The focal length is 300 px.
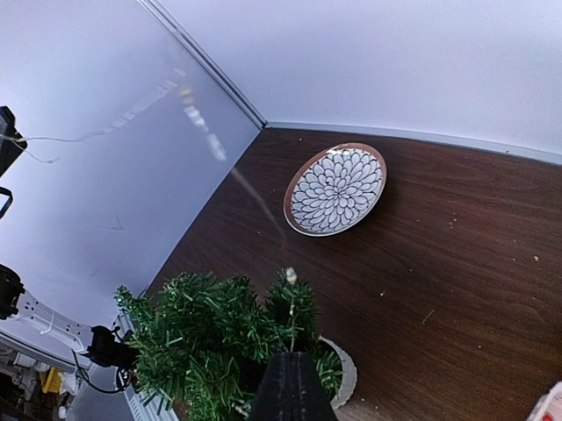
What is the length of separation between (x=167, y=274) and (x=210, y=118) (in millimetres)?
464

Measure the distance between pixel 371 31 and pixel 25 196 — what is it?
0.847 m

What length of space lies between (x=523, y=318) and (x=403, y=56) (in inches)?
16.51

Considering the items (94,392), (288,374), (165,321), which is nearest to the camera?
(288,374)

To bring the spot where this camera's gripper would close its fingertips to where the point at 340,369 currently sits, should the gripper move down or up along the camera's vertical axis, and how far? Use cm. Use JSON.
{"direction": "down", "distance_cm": 6.8}

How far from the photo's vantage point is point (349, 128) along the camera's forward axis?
0.661 metres

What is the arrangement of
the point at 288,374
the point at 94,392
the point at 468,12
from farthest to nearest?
the point at 94,392, the point at 468,12, the point at 288,374

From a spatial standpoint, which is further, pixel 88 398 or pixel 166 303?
pixel 88 398

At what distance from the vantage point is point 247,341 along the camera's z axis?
20.3cm

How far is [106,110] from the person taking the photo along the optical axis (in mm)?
646

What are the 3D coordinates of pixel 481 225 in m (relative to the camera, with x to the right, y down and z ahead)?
(0.279, 0.025, 0.361)

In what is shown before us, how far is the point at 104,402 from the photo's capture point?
1.959ft

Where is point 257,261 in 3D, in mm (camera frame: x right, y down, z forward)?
(-55, 107, 584)

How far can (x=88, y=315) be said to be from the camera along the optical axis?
2.351 ft

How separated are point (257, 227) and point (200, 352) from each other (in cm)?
44.7

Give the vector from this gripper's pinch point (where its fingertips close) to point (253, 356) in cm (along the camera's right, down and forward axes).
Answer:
(-2.5, 5.5, 10.8)

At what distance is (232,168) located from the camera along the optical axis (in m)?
0.862

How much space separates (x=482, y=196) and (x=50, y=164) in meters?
0.913

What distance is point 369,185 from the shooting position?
513mm

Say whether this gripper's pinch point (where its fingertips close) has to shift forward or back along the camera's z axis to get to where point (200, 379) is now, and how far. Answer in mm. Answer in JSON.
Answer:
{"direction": "forward", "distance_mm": 78}

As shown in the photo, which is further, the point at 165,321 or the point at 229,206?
the point at 229,206

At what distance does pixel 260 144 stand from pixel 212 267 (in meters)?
0.386

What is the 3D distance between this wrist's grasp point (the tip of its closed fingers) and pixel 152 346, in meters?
0.142

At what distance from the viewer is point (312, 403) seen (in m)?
0.063

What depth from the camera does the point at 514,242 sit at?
318mm

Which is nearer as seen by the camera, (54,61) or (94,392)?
(54,61)

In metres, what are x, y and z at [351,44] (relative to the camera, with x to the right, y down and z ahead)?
(0.116, -0.287, 0.460)
